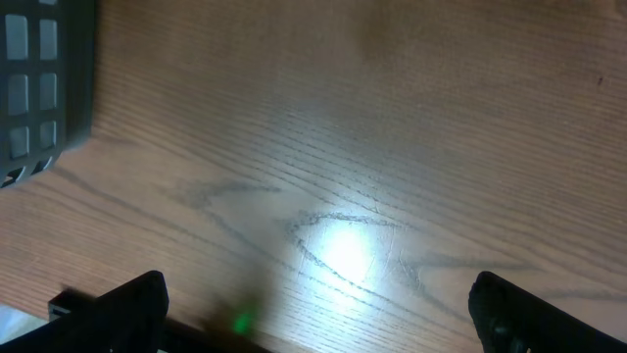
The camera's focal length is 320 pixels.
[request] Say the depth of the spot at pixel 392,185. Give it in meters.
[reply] 0.264m.
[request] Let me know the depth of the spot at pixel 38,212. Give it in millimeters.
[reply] 347mm.
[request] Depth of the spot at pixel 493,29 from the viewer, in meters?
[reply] 0.217m.
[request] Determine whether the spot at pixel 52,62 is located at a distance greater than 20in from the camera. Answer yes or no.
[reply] No.
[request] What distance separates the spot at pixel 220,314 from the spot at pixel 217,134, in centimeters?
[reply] 19.6cm.
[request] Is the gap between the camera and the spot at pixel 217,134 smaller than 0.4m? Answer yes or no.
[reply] Yes.
